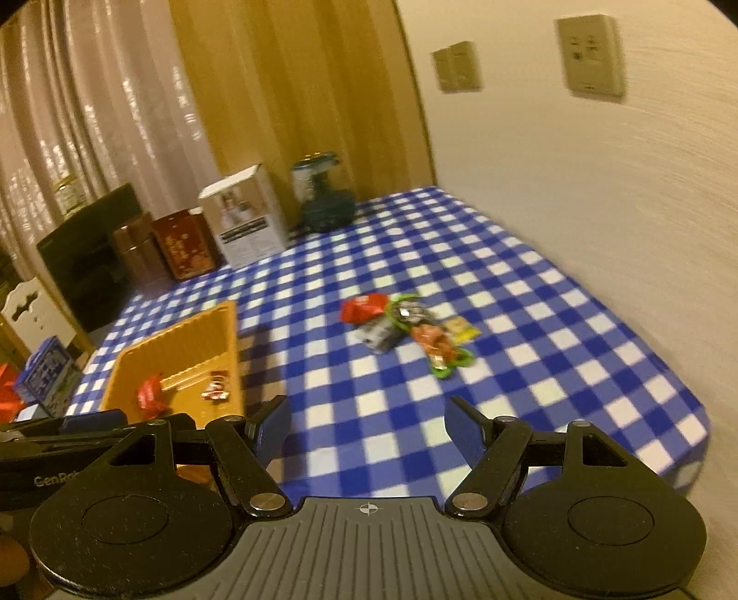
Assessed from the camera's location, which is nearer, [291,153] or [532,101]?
[532,101]

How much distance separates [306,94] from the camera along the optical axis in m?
0.658

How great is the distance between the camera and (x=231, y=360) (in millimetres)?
349

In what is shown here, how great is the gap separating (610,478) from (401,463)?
240 mm

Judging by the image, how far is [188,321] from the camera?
17.82 inches

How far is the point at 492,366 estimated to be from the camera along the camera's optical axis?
0.336m

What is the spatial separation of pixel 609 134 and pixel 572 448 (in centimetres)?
34.3

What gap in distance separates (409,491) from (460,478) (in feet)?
0.137

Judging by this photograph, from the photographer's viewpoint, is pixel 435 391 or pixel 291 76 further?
pixel 291 76

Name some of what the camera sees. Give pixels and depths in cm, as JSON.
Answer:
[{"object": "red packet", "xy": [361, 308], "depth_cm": 43.9}, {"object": "grey packet", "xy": [378, 336], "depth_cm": 39.1}, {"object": "orange tray", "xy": [229, 323], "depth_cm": 41.7}, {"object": "smaller red wrapped sweet", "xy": [216, 387], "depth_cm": 39.4}, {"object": "green-edged packet", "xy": [438, 346], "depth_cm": 34.9}]

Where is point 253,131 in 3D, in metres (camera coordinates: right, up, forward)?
(-0.263, 0.435, 0.682)

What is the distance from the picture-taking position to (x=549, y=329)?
0.352 meters

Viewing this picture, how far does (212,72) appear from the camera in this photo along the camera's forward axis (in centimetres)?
57.4

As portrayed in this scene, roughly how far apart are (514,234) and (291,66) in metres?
0.604

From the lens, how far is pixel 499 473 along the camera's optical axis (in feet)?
0.214

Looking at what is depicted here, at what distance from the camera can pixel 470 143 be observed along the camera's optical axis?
0.576 m

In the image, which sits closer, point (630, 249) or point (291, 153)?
point (630, 249)

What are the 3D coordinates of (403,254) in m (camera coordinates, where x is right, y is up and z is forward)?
(0.061, 0.109, 0.574)
